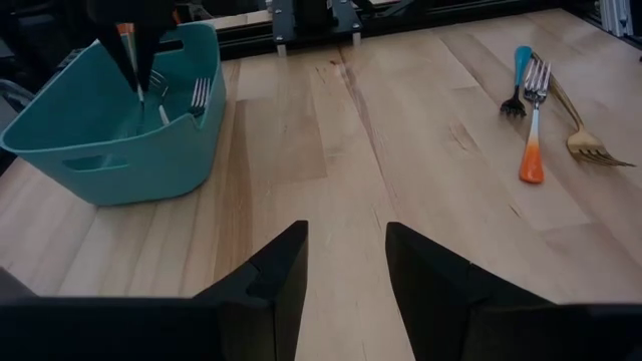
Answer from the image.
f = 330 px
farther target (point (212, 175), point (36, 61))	Point (36, 61).
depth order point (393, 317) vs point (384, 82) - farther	Point (384, 82).
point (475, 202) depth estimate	9.9 in.
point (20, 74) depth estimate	90.0 in.
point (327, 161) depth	11.8 in.
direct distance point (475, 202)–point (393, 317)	4.5 in.
